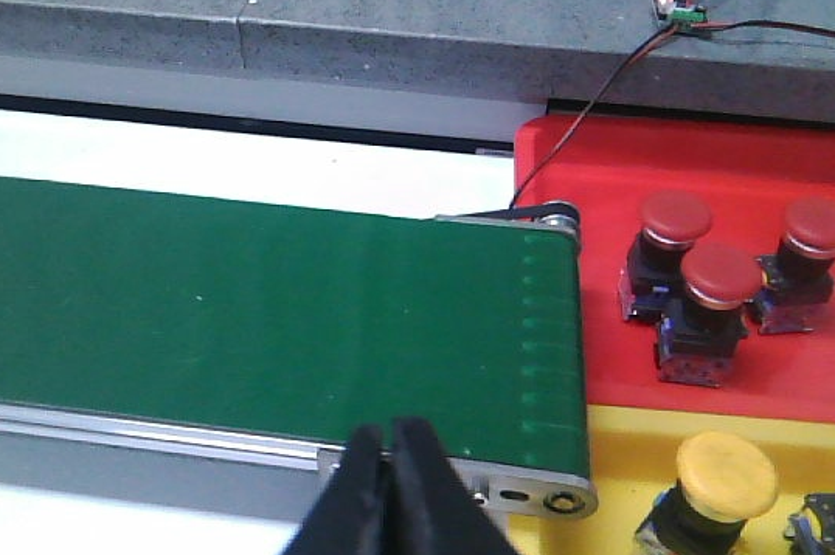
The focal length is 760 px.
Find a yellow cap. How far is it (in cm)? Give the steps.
Location: (727, 478)
Endpoints: (679, 476), (776, 476)
Size in pixels = 776 − 679 = 97 px
True size ≈ 3.6 cm
Distance from the camera = focal length × true size / size in pixels = 760 × 3.6 / 97 = 28.2 cm
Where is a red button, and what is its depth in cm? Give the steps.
Location: (675, 214)
Endpoints: (641, 217), (711, 217)
Size in pixels = 711 − 641 = 70 px
True size ≈ 3.6 cm
Distance from the camera = focal length × true size / size in pixels = 760 × 3.6 / 70 = 39.1 cm
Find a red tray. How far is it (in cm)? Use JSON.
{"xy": [824, 375], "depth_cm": 42.6}
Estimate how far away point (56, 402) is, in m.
0.326
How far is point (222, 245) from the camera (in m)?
0.398
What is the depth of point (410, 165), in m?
0.569
